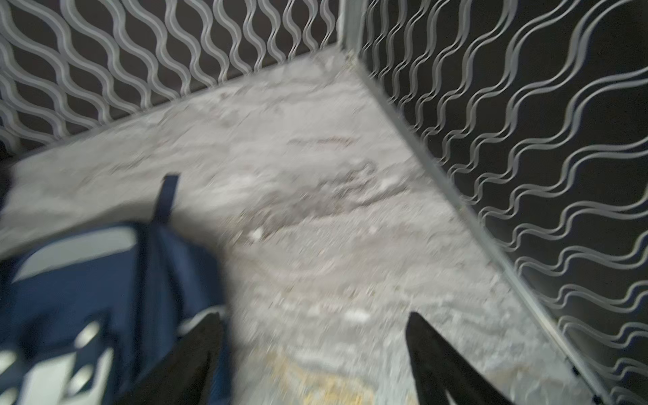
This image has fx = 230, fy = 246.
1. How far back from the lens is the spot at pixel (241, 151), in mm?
Depth: 412 mm.
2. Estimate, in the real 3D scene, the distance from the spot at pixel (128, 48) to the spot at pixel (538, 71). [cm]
About 61.4 cm apart.
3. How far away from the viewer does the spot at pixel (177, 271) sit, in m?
It's about 0.281 m away.
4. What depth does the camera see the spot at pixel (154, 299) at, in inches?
It's about 10.2 in away.
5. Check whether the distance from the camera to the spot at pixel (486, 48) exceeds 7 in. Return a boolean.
True
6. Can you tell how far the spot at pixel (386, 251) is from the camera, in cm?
That's 33.4 cm.
